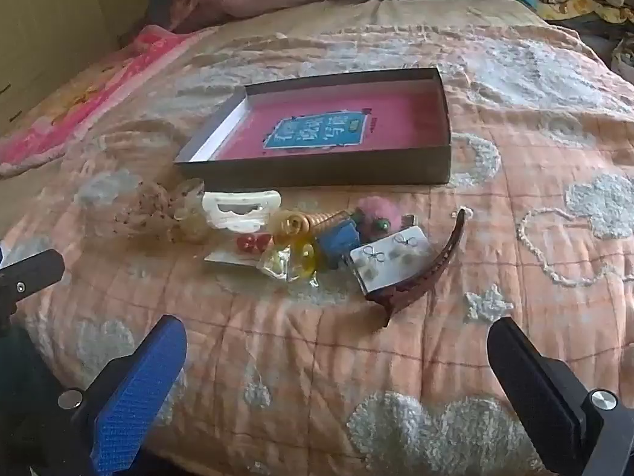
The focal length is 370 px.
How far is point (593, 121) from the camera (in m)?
0.38
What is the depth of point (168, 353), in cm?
10.1
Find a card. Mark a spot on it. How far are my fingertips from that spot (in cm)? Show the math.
Where the fingertips would meet: at (341, 319), depth: about 12.9 cm
Card: at (339, 127), depth: about 45.8 cm
Ahead = object depth - fingertip depth = 45.8 - 12.9 = 32.9 cm
Right of the fingertips: about 0.0 cm
Down from the fingertips: about -14.9 cm
Total distance = sqrt(ahead^2 + right^2 + down^2) = sqrt(32.9^2 + 0.0^2 + (-14.9)^2) = 36.1 cm
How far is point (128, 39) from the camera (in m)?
2.15
